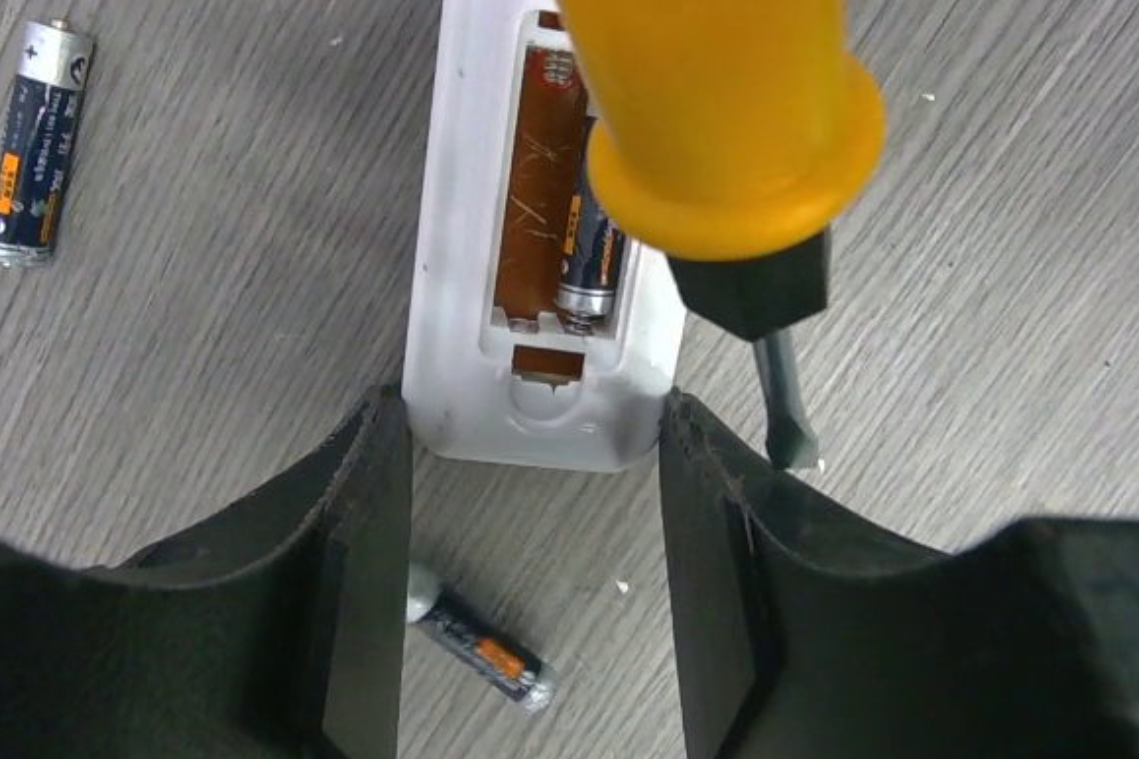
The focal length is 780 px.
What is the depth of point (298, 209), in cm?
14.3
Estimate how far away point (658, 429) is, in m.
0.141
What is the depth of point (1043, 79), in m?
0.148
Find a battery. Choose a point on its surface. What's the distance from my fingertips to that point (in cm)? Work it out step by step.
Where the fingertips would meet: pixel (541, 407), depth ≈ 14.9 cm
Battery: pixel (42, 113), depth ≈ 12.8 cm
Forward = object depth - fingertip depth = 12.8 - 14.9 = -2.1 cm
Right of the fingertips ≈ -8.3 cm
Down from the fingertips ≈ -5.2 cm
Straight-line distance = √(forward² + right² + down²) = √((-2.1)² + (-8.3)² + (-5.2)²) = 10.0 cm
